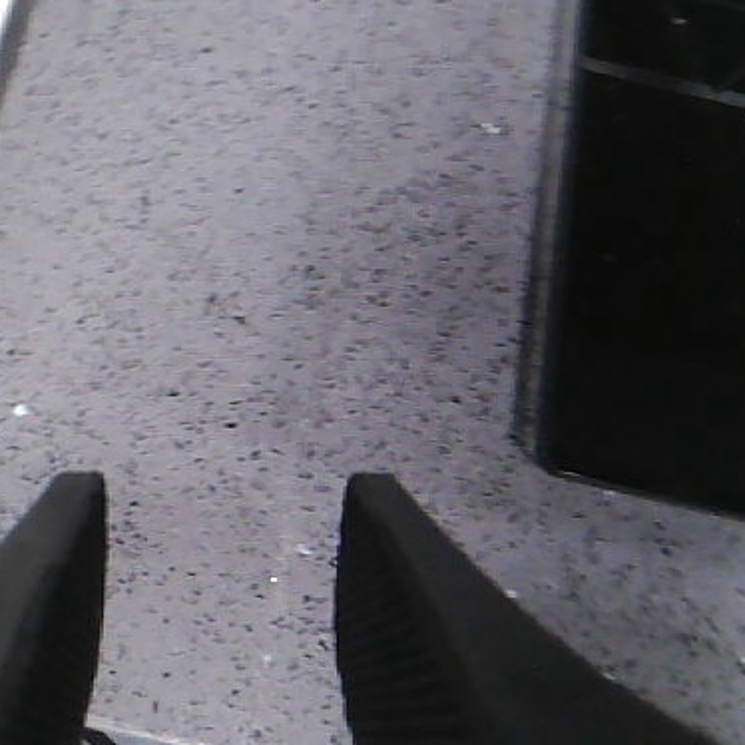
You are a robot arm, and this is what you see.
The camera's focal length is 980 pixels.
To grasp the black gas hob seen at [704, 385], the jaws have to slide right.
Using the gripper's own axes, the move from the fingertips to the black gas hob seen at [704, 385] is 11.7 cm right, 3.6 cm down and 11.6 cm forward.
